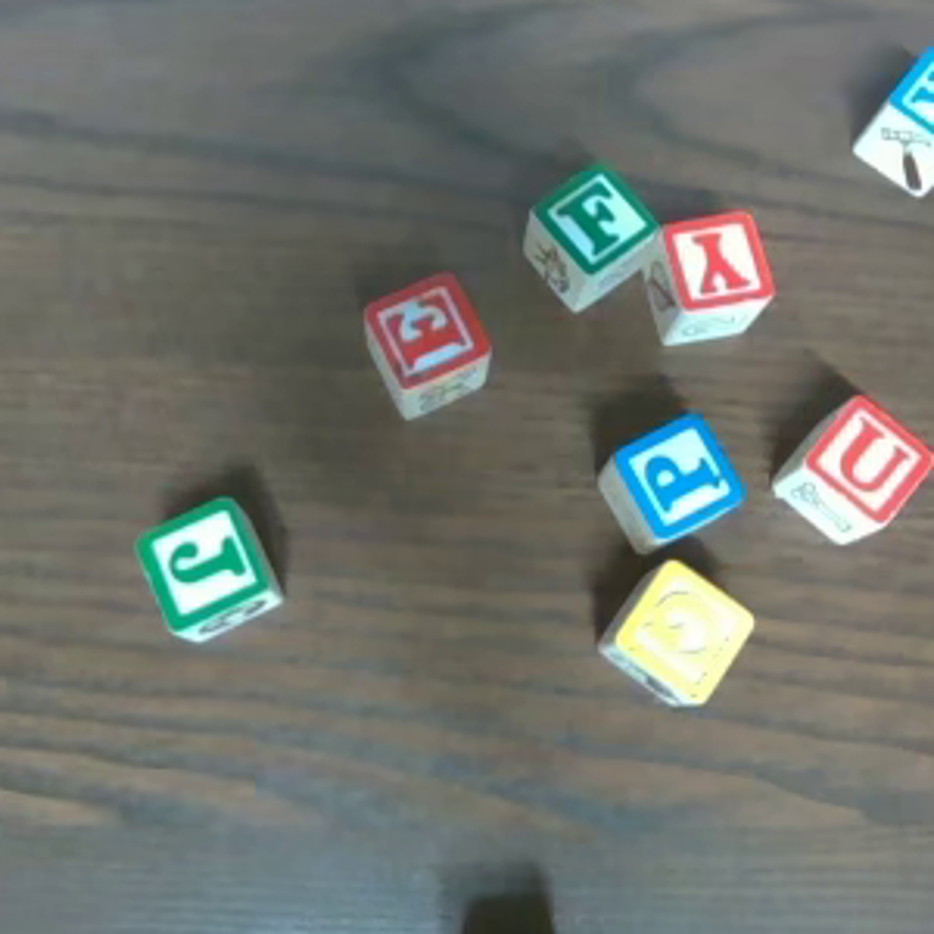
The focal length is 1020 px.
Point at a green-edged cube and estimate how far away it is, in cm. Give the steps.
Pixel: (200, 555)
Edges: (157, 596), (260, 545)
Span in the image = sqrt((260 - 157)**2 + (596 - 545)**2) = 115 px
Physical span ~ 3.1 cm
Depth = focal length * physical span / span in the image = 1020 * 3.1 / 115 = 27.5 cm
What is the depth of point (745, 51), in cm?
37.1
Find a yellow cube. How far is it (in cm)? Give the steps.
Pixel: (674, 639)
Edges: (630, 601), (726, 671)
Span in the image = sqrt((726 - 630)**2 + (671 - 601)**2) = 119 px
Physical span ~ 3.3 cm
Depth = focal length * physical span / span in the image = 1020 * 3.3 / 119 = 28.3 cm
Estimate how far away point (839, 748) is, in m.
0.306
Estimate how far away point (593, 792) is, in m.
0.300
